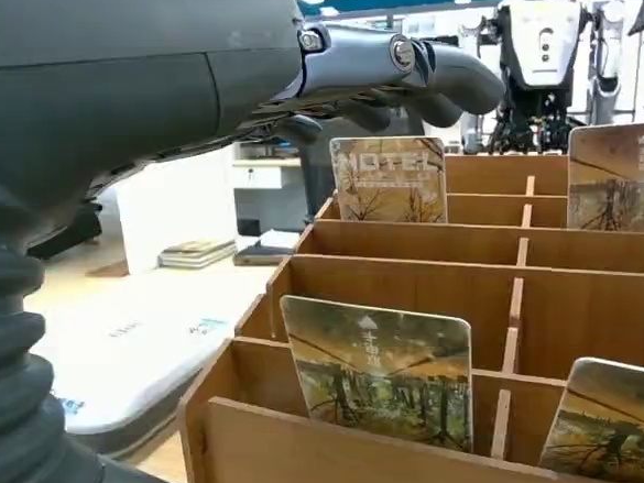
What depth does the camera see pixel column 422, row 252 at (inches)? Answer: 8.1 inches.
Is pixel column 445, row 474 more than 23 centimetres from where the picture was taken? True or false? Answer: False.
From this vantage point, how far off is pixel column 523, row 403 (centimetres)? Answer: 13.4 centimetres.
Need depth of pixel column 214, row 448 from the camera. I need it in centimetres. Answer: 16.1 centimetres.
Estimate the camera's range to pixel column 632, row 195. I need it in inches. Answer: 6.7 inches.
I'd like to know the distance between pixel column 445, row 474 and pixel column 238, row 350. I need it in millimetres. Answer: 86 millimetres.
